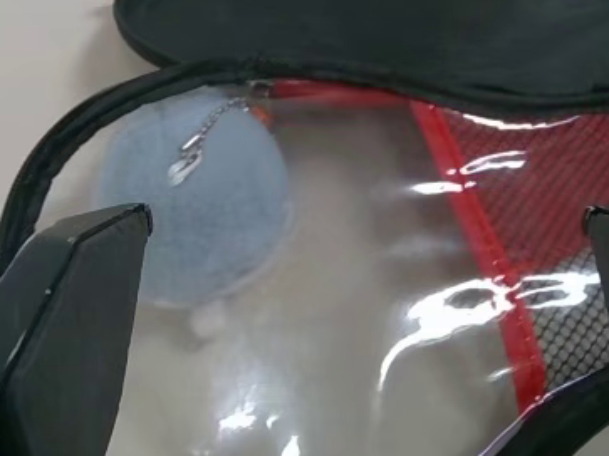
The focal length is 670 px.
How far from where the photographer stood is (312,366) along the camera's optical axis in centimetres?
21.3

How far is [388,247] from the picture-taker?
23.1 centimetres

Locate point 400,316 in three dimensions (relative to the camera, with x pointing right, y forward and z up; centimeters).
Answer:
(3.1, 22.0, -2.9)

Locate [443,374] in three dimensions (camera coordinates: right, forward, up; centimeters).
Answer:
(4.3, 21.0, -4.5)

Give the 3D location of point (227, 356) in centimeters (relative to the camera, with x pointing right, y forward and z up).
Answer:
(-2.4, 21.3, -4.0)

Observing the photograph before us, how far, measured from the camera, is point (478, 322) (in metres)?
0.217

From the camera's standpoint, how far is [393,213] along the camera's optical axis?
0.773ft

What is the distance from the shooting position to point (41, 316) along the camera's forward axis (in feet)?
0.218

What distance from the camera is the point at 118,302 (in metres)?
0.090

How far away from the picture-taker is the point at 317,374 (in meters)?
0.212

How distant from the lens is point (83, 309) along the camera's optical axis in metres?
0.076

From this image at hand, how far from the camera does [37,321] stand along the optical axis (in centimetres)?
6.6
